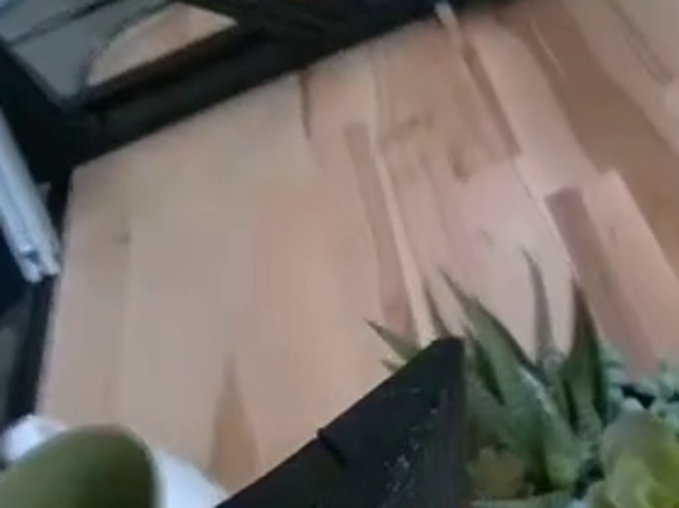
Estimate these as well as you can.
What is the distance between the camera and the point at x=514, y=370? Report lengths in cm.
24.7 centimeters
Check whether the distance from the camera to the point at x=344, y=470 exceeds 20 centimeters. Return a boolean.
false
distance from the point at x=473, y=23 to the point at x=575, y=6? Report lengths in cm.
7.5 centimeters
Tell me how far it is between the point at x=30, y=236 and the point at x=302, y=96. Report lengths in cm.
20.6 centimeters
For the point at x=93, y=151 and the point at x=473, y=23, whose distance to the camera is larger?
the point at x=93, y=151
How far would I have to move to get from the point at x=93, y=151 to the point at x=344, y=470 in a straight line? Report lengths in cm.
61.5 centimeters
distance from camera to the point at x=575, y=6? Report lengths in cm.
52.1 centimeters
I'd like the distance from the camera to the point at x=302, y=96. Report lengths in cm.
58.8 centimeters
